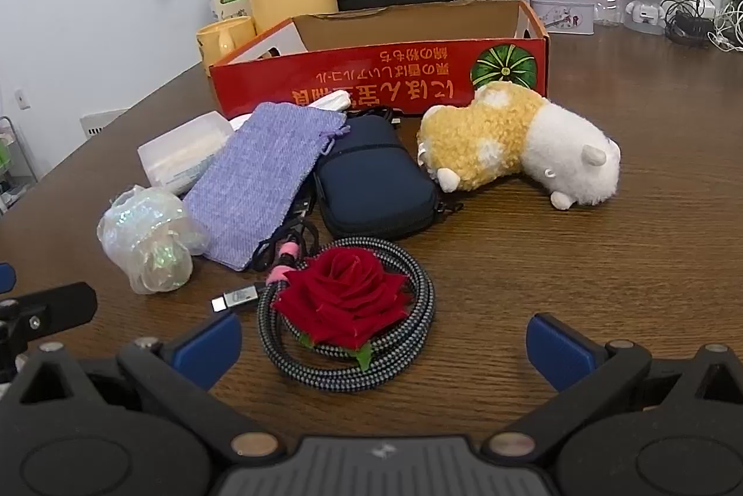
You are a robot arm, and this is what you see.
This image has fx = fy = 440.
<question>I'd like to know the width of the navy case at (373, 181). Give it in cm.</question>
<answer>approx. 7.2 centimetres</answer>
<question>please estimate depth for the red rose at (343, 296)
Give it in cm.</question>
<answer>approx. 19.3 centimetres</answer>
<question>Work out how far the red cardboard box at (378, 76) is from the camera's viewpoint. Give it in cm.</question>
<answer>approx. 38.2 centimetres</answer>
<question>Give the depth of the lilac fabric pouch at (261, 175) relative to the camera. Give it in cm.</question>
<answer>approx. 31.4 centimetres</answer>
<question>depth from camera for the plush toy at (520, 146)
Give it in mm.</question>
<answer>approx. 281 millimetres</answer>
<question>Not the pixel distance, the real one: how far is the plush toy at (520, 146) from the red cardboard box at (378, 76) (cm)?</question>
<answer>approx. 16.1 centimetres</answer>
